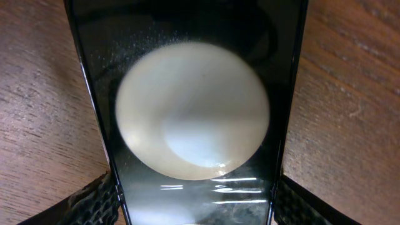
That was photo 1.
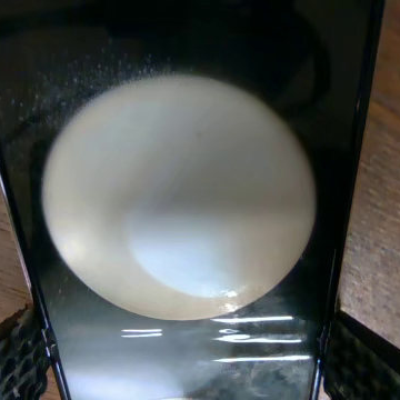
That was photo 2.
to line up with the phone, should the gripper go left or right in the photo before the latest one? Left
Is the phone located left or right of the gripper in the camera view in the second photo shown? Left
